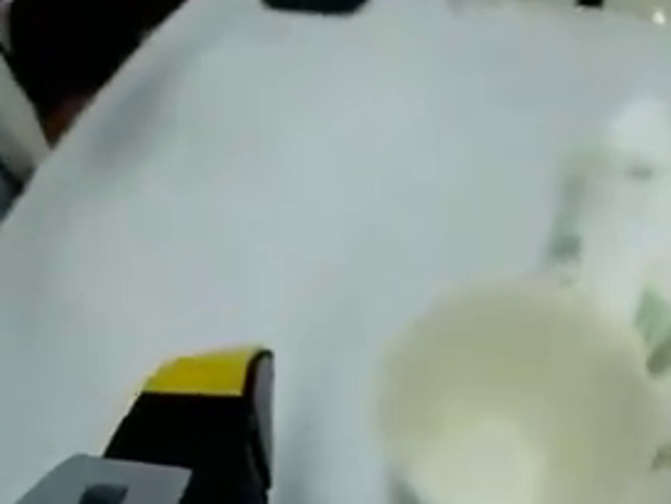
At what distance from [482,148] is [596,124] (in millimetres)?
87

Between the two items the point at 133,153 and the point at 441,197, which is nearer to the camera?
the point at 441,197

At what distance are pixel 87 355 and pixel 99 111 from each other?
0.18 meters

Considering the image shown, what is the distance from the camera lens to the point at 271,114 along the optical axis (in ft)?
1.05

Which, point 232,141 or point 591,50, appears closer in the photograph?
point 232,141

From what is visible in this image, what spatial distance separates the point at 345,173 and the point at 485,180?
7.8 centimetres

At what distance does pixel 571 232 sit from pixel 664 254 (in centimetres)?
3.8

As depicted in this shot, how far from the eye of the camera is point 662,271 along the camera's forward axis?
0.536 feet

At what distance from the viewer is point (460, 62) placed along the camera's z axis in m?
0.35

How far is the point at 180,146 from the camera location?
30.5 cm

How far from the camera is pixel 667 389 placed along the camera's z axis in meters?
0.15

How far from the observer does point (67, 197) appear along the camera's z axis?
28.0 cm

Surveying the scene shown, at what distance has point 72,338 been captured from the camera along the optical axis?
0.744 feet

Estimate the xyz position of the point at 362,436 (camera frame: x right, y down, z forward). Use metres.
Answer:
(0.007, 0.073, 0.199)

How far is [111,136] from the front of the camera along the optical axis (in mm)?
312

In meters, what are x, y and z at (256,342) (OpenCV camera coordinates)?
(-0.036, 0.040, 0.226)

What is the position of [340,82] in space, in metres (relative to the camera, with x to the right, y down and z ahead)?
(0.001, -0.113, 0.342)

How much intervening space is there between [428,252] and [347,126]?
4.08 inches

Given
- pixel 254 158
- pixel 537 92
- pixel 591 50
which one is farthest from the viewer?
pixel 591 50

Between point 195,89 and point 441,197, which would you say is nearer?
point 441,197

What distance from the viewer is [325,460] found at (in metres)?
0.19

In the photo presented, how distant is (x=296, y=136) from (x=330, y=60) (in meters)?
0.09

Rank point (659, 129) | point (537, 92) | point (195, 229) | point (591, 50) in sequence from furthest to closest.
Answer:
point (591, 50) → point (537, 92) → point (195, 229) → point (659, 129)
